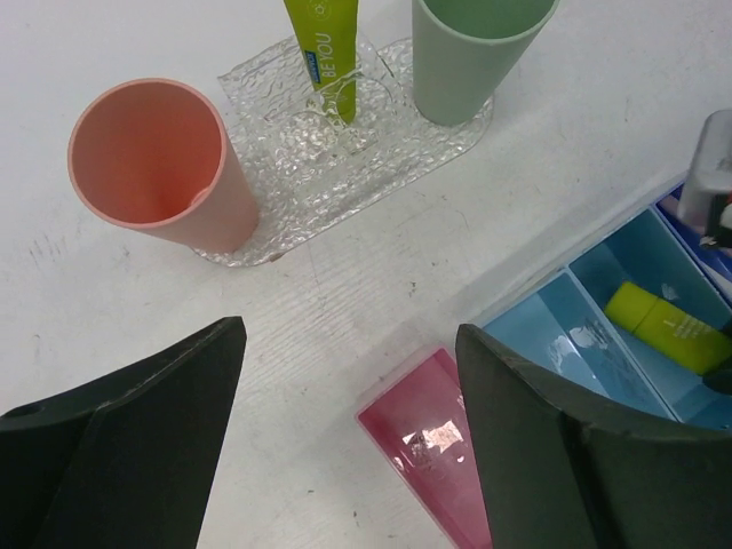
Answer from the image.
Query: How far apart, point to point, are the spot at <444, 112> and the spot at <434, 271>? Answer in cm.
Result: 12.7 cm
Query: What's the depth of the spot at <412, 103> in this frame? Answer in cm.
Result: 38.6 cm
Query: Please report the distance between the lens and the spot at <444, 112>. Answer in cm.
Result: 35.8 cm
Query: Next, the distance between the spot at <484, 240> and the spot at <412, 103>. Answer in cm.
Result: 13.3 cm
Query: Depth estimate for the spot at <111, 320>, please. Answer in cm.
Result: 36.1 cm
